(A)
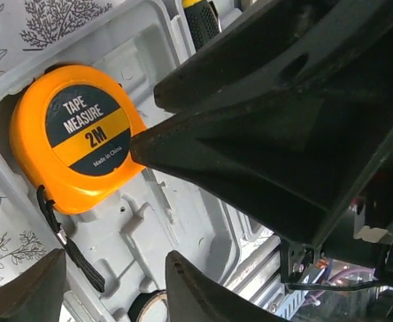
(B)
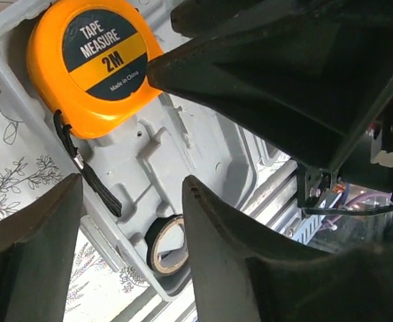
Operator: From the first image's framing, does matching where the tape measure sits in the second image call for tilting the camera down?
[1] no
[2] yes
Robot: 2
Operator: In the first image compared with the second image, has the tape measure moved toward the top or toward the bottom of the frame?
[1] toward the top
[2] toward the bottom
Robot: 2
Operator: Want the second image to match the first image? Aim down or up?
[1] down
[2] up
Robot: 2
